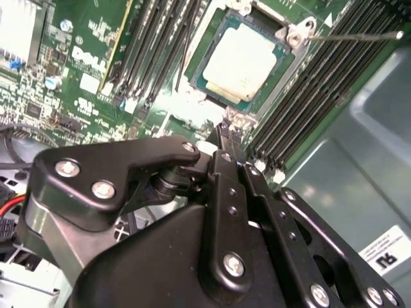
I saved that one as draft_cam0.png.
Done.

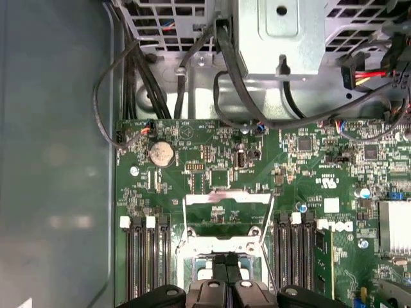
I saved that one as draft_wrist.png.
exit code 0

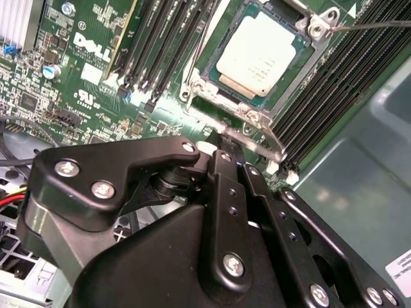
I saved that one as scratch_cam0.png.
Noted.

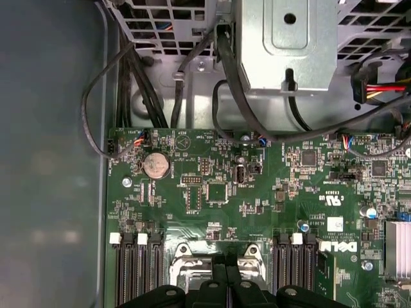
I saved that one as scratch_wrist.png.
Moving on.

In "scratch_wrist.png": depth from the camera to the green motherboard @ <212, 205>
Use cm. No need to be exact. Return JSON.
{"result_cm": 20}
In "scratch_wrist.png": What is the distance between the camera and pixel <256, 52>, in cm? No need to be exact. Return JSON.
{"result_cm": 13}
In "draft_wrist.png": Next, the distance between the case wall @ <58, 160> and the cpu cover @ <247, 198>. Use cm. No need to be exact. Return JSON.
{"result_cm": 14}
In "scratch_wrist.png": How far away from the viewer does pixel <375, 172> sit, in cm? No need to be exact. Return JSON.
{"result_cm": 21}
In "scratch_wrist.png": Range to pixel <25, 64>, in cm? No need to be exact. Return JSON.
{"result_cm": 12}
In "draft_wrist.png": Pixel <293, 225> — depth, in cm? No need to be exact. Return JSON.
{"result_cm": 21}
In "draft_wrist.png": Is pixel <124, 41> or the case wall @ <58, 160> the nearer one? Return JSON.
{"result": "case wall @ <58, 160>"}
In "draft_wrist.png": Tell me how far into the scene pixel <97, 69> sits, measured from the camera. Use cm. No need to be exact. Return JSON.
{"result_cm": 19}
